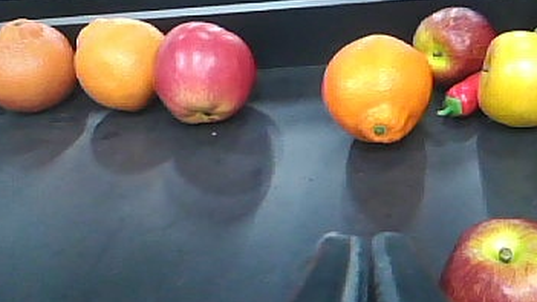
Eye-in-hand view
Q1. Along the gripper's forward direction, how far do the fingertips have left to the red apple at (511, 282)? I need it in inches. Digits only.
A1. 9.1

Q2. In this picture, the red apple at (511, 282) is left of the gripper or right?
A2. right

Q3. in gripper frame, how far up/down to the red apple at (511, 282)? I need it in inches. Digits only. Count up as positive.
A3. -6.2

